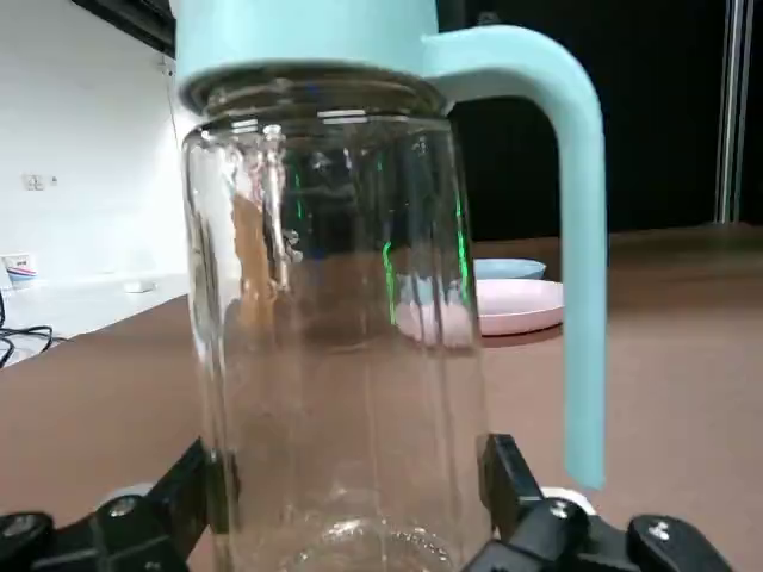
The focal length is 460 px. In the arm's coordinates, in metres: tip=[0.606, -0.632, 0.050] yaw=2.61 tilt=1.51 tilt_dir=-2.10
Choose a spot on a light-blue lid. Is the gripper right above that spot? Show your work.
Light-blue lid: pixel (310, 41)
Spot straight below the gripper: below the picture
Offset right in the picture ≈ 0.005 m
Offset up in the picture ≈ -0.042 m, after correcting for the viewing angle (in raw pixels, the point is above the landing spot)
Picture right, in the arm's axes = (cos(yaw), sin(yaw)) = (cos(2.61), sin(2.61)) = (-0.862, 0.507)
Picture up, in the arm's axes = (-sin(yaw), cos(yaw)) = (-0.507, -0.862)
Move = offset right × picture right + offset up × picture up = 0.005 × (-0.862, 0.507) + (-0.042) × (-0.507, -0.862) = (0.017, 0.039) m
New position = tip + move = (0.606, -0.632) + (0.017, 0.039) = (0.623, -0.593) m
Distance to move = √(0.017² + 0.039²) = 0.043 m
Lined up (within 0.02 m)? 0.043 ≥ 0.02, so no
